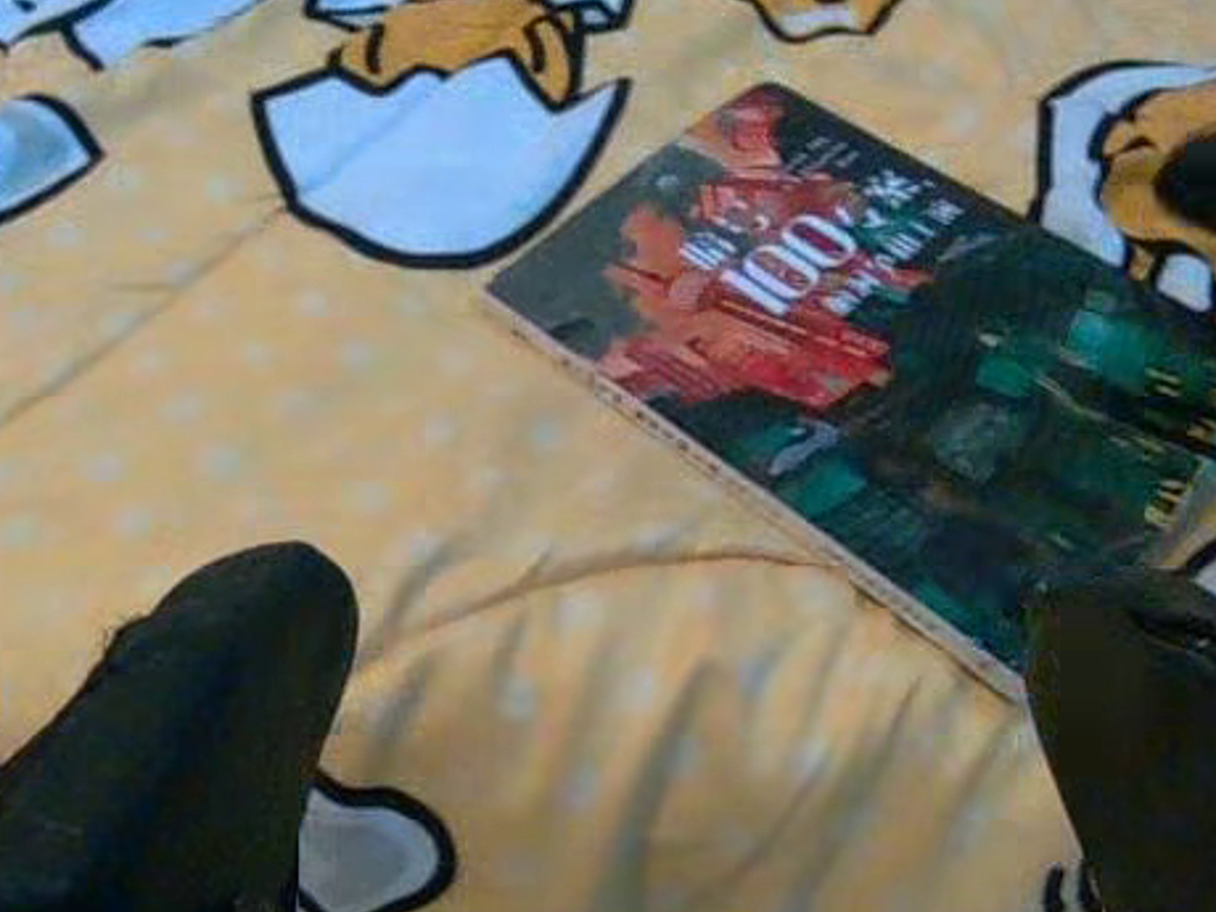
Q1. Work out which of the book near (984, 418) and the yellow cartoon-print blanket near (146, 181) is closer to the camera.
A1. the book

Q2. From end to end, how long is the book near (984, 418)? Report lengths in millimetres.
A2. about 203 millimetres

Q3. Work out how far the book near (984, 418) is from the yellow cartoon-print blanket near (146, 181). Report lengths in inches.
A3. about 11.3 inches

